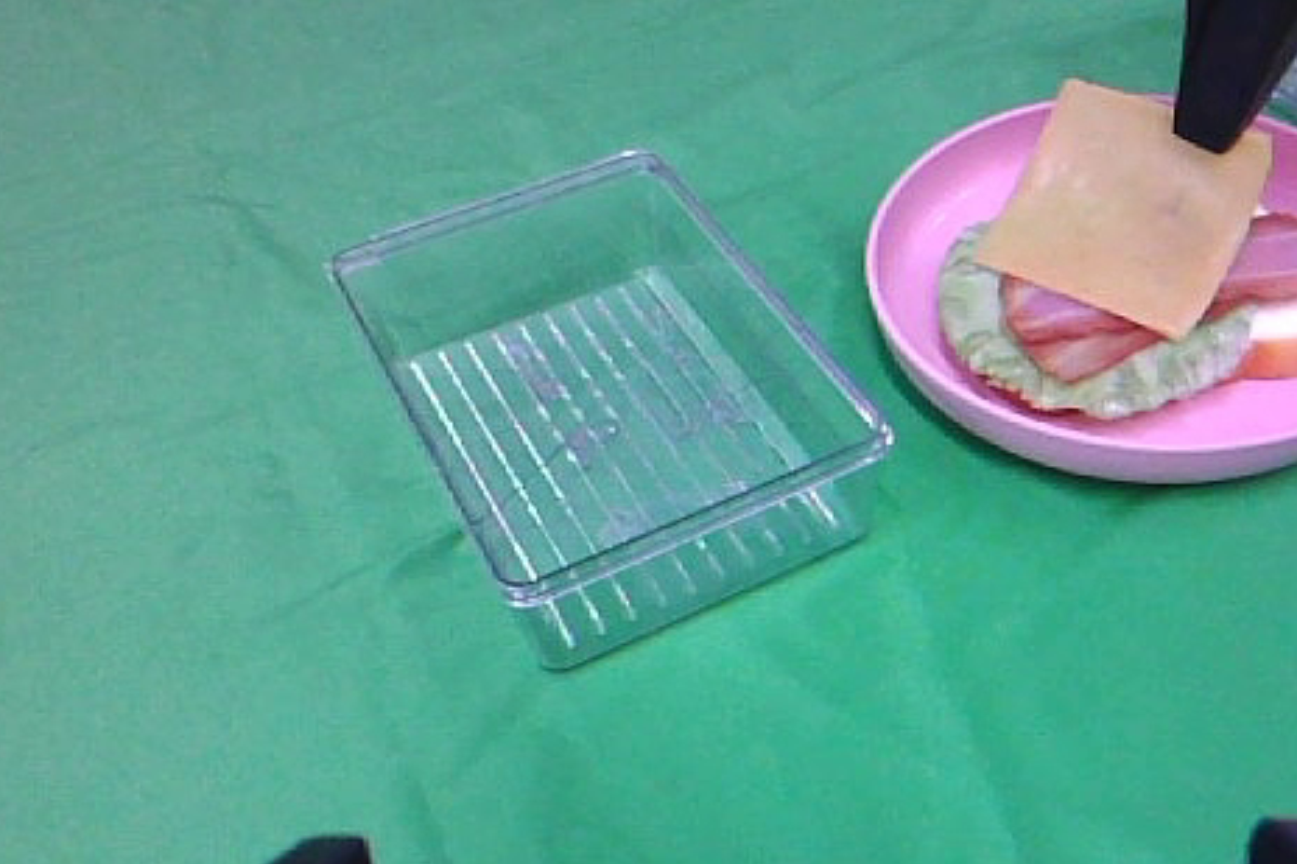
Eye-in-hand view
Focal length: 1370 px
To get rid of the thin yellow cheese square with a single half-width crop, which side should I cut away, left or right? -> right
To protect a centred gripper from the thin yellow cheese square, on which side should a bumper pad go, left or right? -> right
